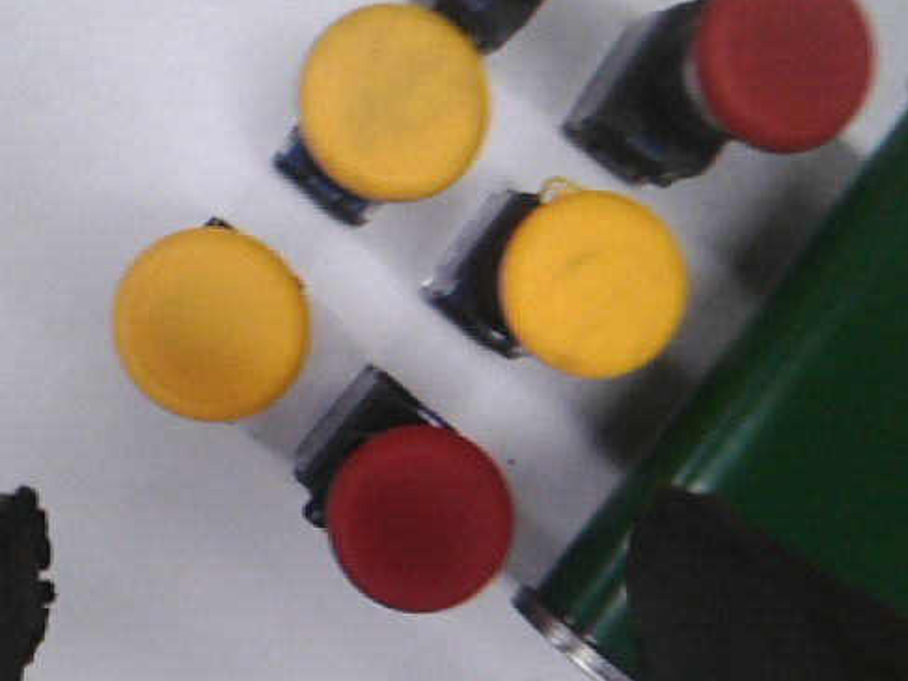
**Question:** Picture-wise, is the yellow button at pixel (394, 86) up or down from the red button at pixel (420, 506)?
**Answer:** up

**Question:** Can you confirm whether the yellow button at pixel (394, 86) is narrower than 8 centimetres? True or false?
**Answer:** true

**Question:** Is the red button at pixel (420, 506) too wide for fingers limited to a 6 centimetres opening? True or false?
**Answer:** false

